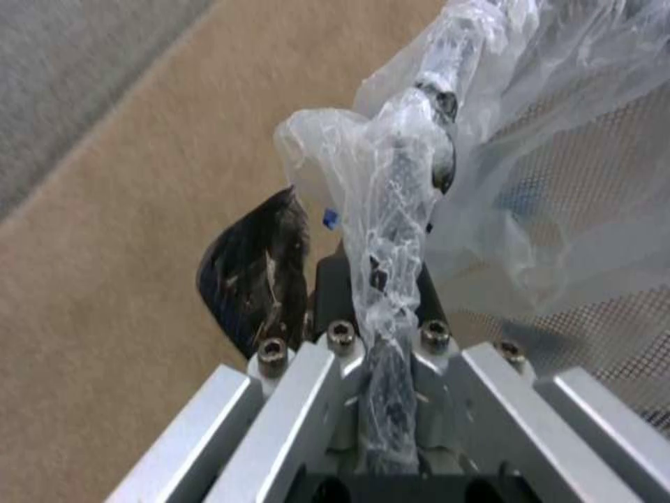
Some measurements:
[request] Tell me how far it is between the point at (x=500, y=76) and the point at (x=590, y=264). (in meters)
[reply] 0.131 m
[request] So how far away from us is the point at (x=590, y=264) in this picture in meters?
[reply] 0.204 m
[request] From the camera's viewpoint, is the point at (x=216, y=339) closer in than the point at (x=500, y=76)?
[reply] Nope
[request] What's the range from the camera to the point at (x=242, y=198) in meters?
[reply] 0.455 m
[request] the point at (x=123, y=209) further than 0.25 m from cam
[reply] Yep
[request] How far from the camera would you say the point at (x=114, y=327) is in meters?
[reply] 0.358 m
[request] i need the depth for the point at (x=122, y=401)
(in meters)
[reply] 0.338 m
